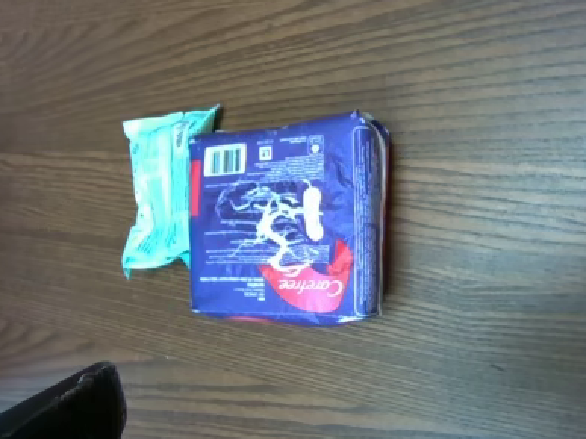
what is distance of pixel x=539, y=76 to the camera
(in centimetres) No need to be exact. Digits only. 28
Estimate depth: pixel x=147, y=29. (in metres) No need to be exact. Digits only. 0.44
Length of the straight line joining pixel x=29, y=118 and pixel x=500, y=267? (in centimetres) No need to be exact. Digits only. 46
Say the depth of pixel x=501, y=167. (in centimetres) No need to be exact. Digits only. 29
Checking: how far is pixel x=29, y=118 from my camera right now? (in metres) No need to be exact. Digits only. 0.51
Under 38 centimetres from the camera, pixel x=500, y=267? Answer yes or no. Yes.
